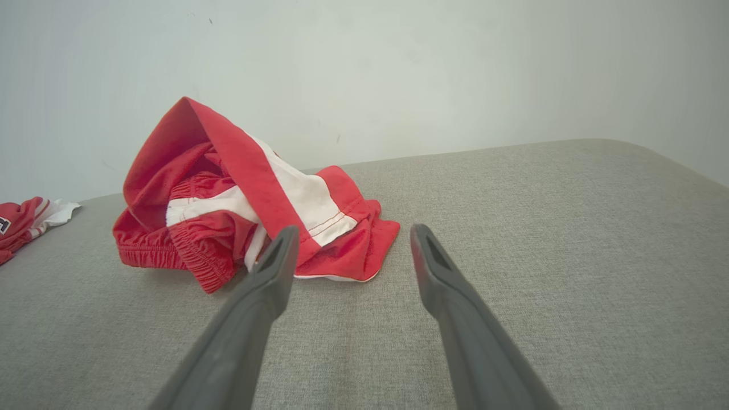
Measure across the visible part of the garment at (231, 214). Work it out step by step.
Actual size ≈ 19.8 cm
Endpoints: (131, 168), (369, 278)
Apparent size = sqrt((369 - 131)^2 + (278 - 168)^2) = 262 px
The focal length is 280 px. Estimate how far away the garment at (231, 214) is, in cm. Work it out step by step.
Depth = focal length * actual size / apparent size = 280 * 19.8 / 262 = 21.2 cm
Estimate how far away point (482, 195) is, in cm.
29.8
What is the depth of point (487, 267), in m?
0.21
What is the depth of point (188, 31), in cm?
50.7
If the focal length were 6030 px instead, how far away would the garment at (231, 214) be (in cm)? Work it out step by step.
Depth = focal length * actual size / apparent size = 6030 * 19.8 / 262 = 455.7 cm
